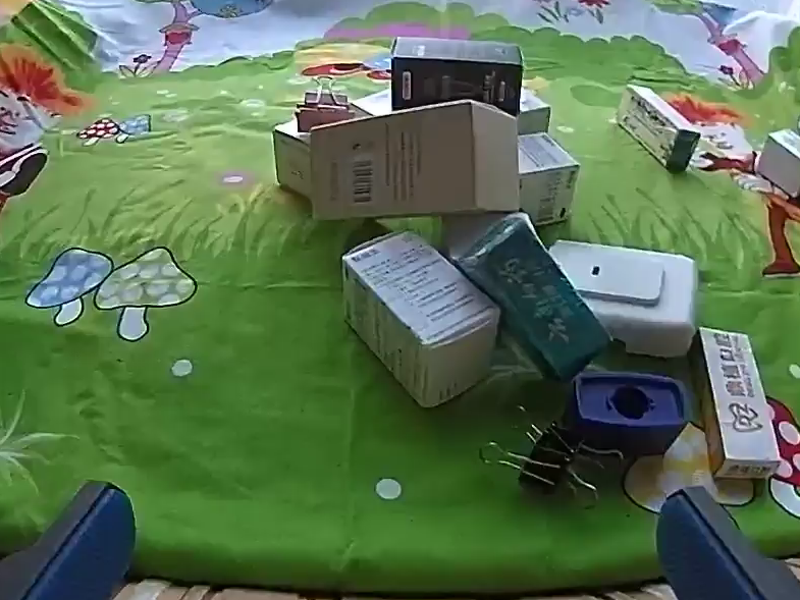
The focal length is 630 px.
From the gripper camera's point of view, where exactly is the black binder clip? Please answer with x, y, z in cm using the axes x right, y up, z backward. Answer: [6.3, -6.5, -24.6]
